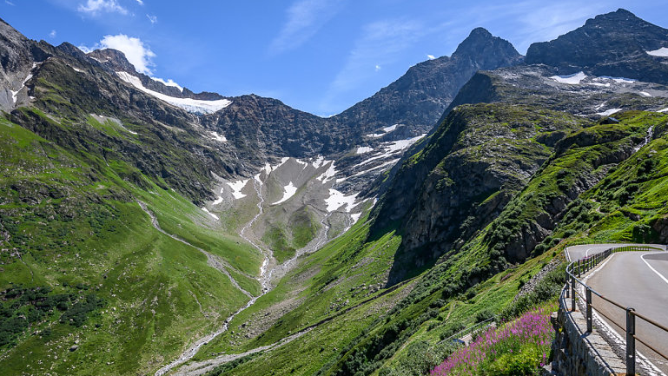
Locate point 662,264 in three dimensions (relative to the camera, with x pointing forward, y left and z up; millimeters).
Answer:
(21736, -19344, -4511)

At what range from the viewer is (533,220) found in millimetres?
52829

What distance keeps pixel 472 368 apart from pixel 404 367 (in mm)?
6583

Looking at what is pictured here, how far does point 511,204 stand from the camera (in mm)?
65225

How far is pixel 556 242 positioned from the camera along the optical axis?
143ft

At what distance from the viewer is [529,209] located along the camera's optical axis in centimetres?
5526

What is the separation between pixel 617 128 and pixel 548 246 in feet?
196

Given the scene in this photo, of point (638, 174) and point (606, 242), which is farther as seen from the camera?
point (638, 174)

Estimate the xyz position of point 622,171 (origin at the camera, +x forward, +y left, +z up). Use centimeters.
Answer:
(5848, -4635, 276)

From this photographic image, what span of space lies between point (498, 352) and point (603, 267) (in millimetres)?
9134

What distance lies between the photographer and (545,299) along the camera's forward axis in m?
18.7

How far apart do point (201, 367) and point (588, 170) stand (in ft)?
297

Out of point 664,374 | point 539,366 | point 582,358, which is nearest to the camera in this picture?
point 664,374

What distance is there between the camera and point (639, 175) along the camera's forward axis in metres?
51.2

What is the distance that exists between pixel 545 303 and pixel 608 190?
151 ft

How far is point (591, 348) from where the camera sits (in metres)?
8.73

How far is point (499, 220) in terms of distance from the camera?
59799 mm

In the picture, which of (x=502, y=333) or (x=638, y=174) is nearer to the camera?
(x=502, y=333)

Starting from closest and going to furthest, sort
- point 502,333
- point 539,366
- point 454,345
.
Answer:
point 539,366 → point 502,333 → point 454,345

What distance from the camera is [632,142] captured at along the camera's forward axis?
255 ft

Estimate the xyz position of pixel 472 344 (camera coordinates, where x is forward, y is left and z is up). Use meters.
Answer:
(18.92, -7.30, -8.34)

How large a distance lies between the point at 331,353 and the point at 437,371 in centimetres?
3674

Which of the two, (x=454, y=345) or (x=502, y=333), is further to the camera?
(x=454, y=345)
